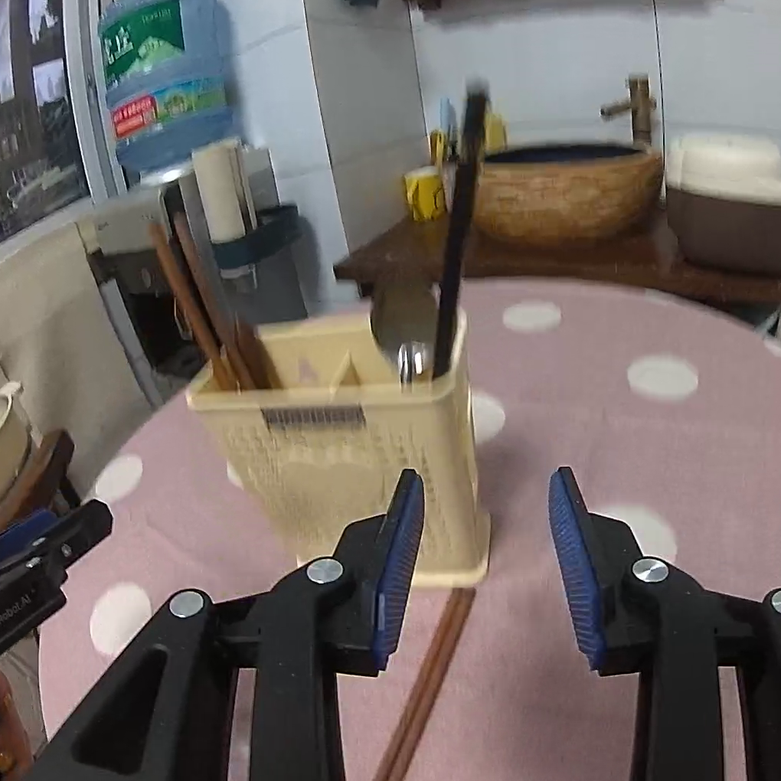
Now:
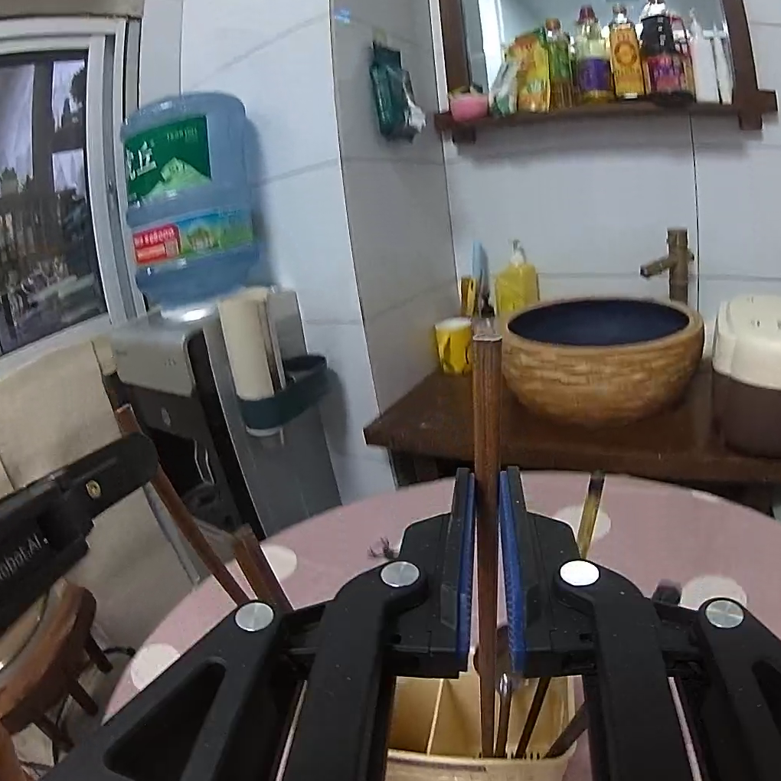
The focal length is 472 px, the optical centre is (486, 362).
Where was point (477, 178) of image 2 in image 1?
[443, 41]
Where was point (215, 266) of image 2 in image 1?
[190, 128]
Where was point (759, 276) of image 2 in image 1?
[725, 127]
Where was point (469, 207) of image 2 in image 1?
[436, 67]
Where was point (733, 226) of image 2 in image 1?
[696, 78]
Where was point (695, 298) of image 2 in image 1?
[659, 141]
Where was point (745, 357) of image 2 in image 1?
[695, 168]
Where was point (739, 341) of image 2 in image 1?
[688, 153]
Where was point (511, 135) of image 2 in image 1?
out of view
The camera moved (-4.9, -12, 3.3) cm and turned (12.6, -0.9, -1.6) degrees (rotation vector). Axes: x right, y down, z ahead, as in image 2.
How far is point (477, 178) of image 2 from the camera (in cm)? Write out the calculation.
In image 1: (443, 41)
Lens distortion: too large to triangulate
Depth by eye: about 106.6 cm
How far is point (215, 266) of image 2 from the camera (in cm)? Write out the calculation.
In image 1: (190, 128)
Lens distortion: too large to triangulate
Depth by eye: about 71.9 cm
